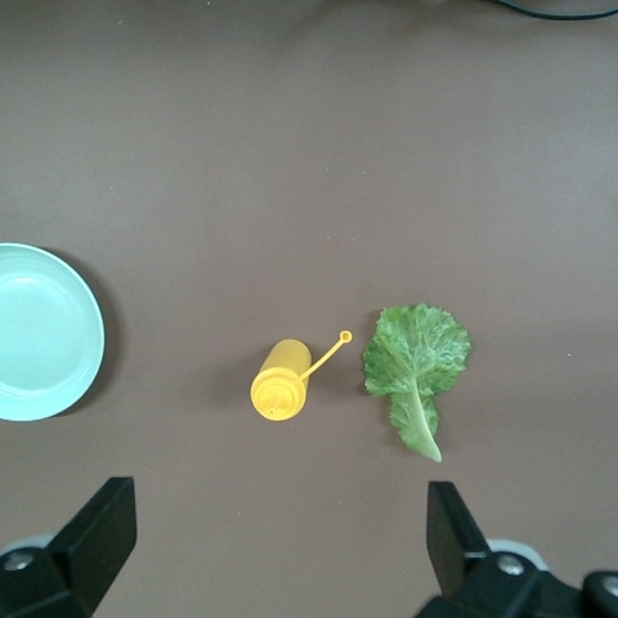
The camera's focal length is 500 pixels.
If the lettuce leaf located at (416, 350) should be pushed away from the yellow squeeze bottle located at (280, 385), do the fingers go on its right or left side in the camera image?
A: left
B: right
A
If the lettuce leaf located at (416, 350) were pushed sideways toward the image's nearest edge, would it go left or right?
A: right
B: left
A
